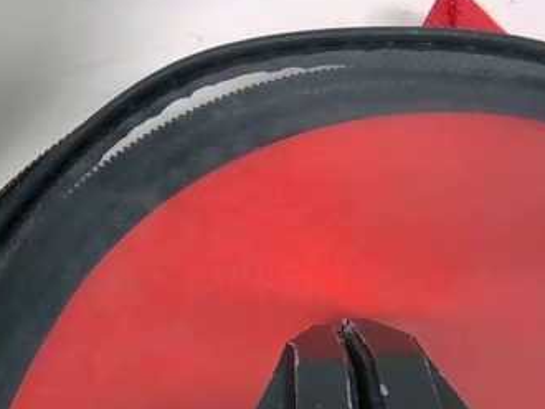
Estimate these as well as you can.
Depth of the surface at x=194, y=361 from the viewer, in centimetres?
10.7 centimetres from the camera.
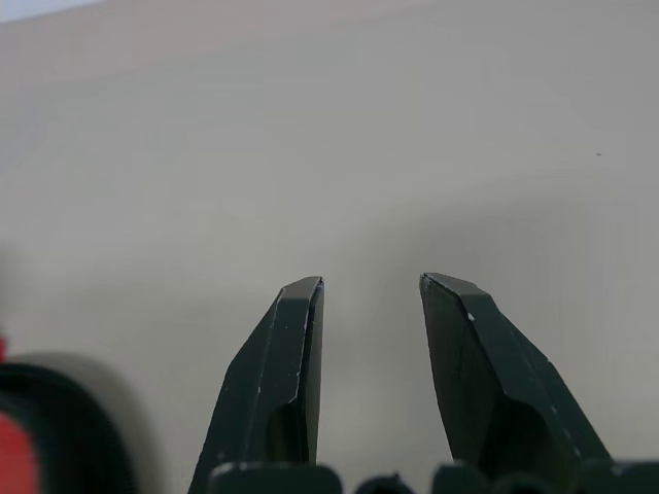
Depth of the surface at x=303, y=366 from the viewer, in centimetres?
6.5 centimetres from the camera.
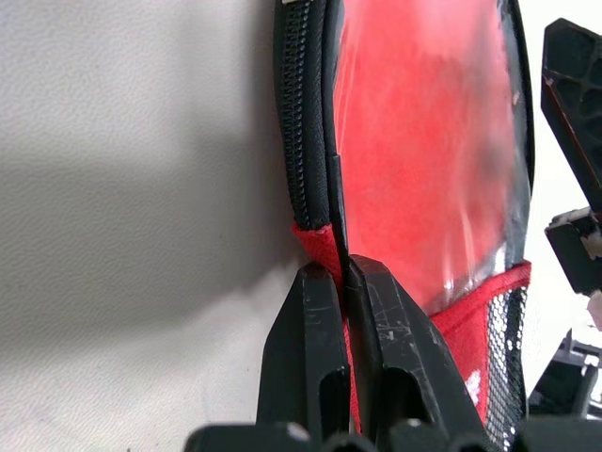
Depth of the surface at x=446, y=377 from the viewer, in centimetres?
6.1 centimetres from the camera.
